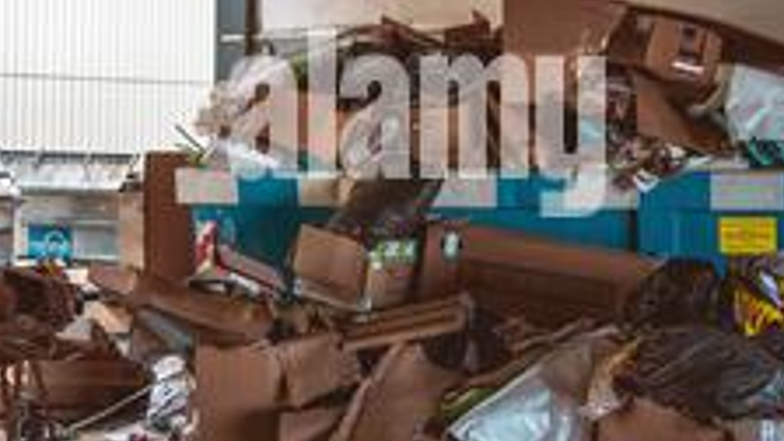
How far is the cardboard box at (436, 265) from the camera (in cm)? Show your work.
Edges: (441, 221), (436, 298)
Physical size: about 26.7 cm
Size in the image = sqrt((441 - 436)^2 + (298 - 221)^2) = 77 px
Focal length: about 1260 px
Distance from the camera = focal length * physical size / size in the image = 1260 * 26.7 / 77 = 436.9 cm
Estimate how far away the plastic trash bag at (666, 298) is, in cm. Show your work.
Edges: (626, 298), (722, 288)
Physical size: about 31.0 cm
Size in the image = sqrt((722 - 626)^2 + (298 - 288)^2) = 97 px
Distance from the camera = focal length * physical size / size in the image = 1260 * 31.0 / 97 = 402.7 cm
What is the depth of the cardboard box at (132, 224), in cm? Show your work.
Edges: (130, 190), (130, 267)
Physical size: about 37.2 cm
Size in the image = 267 - 190 = 77 px
Distance from the camera = focal length * physical size / size in the image = 1260 * 37.2 / 77 = 608.7 cm
